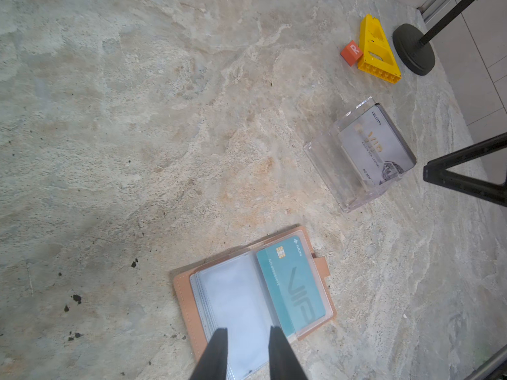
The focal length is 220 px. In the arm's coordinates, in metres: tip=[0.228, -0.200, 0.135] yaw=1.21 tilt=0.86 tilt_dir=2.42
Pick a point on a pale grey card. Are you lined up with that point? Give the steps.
Pale grey card: at (374, 147)
Spot straight below the gripper: (202, 311)
Gap right in the picture: about 0.202 m
Gap up in the picture: about 0.176 m
Picture right, in the arm's axes = (cos(yaw), sin(yaw)) = (cos(1.21), sin(1.21)) = (0.353, 0.936)
Picture up, in the arm's axes = (-sin(yaw), cos(yaw)) = (-0.936, 0.353)
Move = gap right * picture right + gap up * picture up = 0.202 * (0.353, 0.936) + 0.176 * (-0.936, 0.353) = (-0.093, 0.251) m
Target = tip + move = (0.228, -0.200) + (-0.093, 0.251) = (0.135, 0.051) m
Length of the move = sqrt((-0.093)^2 + 0.251^2) = 0.268 m
Lined up (within 0.02 m)? 0.268 >= 0.02, so no
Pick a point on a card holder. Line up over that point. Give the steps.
Card holder: at (234, 309)
Spot straight below the gripper: (202, 311)
Gap right in the picture: about 0.029 m
Gap up in the picture: about 0.000 m
Picture right, in the arm's axes = (cos(yaw), sin(yaw)) = (cos(1.21), sin(1.21)) = (0.353, 0.936)
Picture up, in the arm's axes = (-sin(yaw), cos(yaw)) = (-0.936, 0.353)
Move = gap right * picture right + gap up * picture up = 0.029 * (0.353, 0.936) + 0.000 * (-0.936, 0.353) = (0.010, 0.027) m
Target = tip + move = (0.228, -0.200) + (0.010, 0.027) = (0.238, -0.173) m
Length of the move = sqrt(0.010^2 + 0.027^2) = 0.029 m
Lined up before moving (within 0.02 m)? 0.029 >= 0.02, so no
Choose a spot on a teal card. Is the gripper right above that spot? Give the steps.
Teal card: at (292, 284)
Spot straight below the gripper: (202, 311)
Gap right in the picture: about 0.093 m
Gap up in the picture: about 0.020 m
Picture right, in the arm's axes = (cos(yaw), sin(yaw)) = (cos(1.21), sin(1.21)) = (0.353, 0.936)
Picture up, in the arm's axes = (-sin(yaw), cos(yaw)) = (-0.936, 0.353)
Move = gap right * picture right + gap up * picture up = 0.093 * (0.353, 0.936) + 0.020 * (-0.936, 0.353) = (0.014, 0.094) m
Target = tip + move = (0.228, -0.200) + (0.014, 0.094) = (0.242, -0.106) m
Length of the move = sqrt(0.014^2 + 0.094^2) = 0.095 m
Lined up (within 0.02 m)? 0.095 >= 0.02, so no
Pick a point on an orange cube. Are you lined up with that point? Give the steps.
Orange cube: at (351, 52)
Spot straight below the gripper: (202, 311)
Gap right in the picture: about 0.229 m
Gap up in the picture: about 0.374 m
Picture right, in the arm's axes = (cos(yaw), sin(yaw)) = (cos(1.21), sin(1.21)) = (0.353, 0.936)
Picture up, in the arm's axes = (-sin(yaw), cos(yaw)) = (-0.936, 0.353)
Move = gap right * picture right + gap up * picture up = 0.229 * (0.353, 0.936) + 0.374 * (-0.936, 0.353) = (-0.269, 0.346) m
Target = tip + move = (0.228, -0.200) + (-0.269, 0.346) = (-0.041, 0.146) m
Length of the move = sqrt((-0.269)^2 + 0.346^2) = 0.438 m
Lined up (within 0.02 m)? 0.438 >= 0.02, so no
